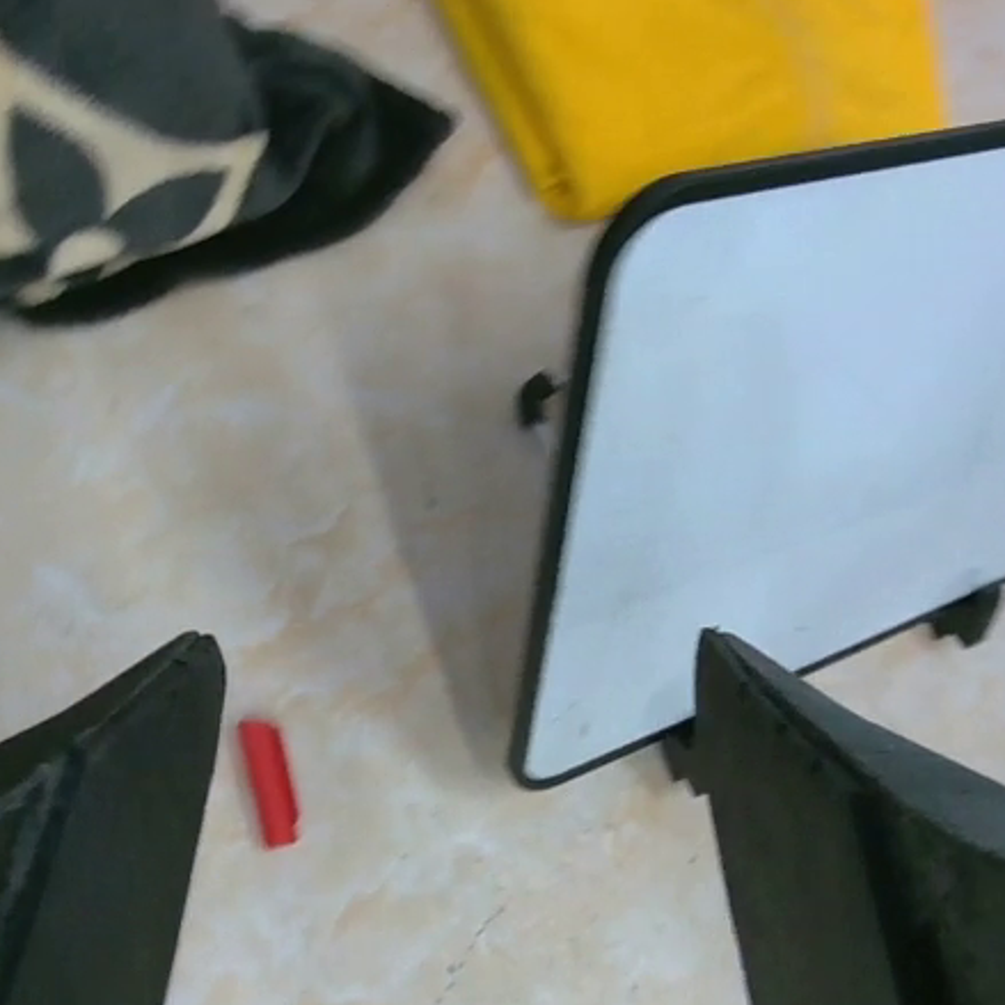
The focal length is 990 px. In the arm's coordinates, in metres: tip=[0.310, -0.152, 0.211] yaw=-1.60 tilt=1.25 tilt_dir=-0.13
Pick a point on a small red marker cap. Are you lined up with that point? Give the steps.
Small red marker cap: at (259, 738)
Where the gripper would land, going straight down: (275, 789)
Gap right in the image: about -0.006 m
Gap up in the image: about 0.016 m
Image right, in the arm's axes = (cos(yaw), sin(yaw)) = (cos(-1.60), sin(-1.60)) = (-0.029, -1.000)
Image up, in the arm's axes = (-sin(yaw), cos(yaw)) = (1.000, -0.029)
Move = gap right * image right + gap up * image up = -0.006 * (-0.029, -1.000) + 0.016 * (1.000, -0.029) = (0.016, 0.006) m
Goal = tip + move = (0.310, -0.152) + (0.016, 0.006) = (0.326, -0.146) m
Length of the move = sqrt(0.016^2 + 0.006^2) = 0.017 m
Lined up (within 0.02 m)? 0.017 < 0.02, so yes
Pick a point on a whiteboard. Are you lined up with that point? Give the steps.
Whiteboard: at (900, 323)
Where the gripper would land, going straight down: (275, 789)
Gap right in the image: about 0.140 m
Gap up in the image: about 0.113 m
Image right, in the arm's axes = (cos(yaw), sin(yaw)) = (cos(-1.60), sin(-1.60)) = (-0.029, -1.000)
Image up, in the arm's axes = (-sin(yaw), cos(yaw)) = (1.000, -0.029)
Move = gap right * image right + gap up * image up = 0.140 * (-0.029, -1.000) + 0.113 * (1.000, -0.029) = (0.109, -0.143) m
Goal = tip + move = (0.310, -0.152) + (0.109, -0.143) = (0.419, -0.295) m
Length of the move = sqrt(0.109^2 + (-0.143)^2) = 0.180 m
Lined up (within 0.02 m)? 0.180 >= 0.02, so no
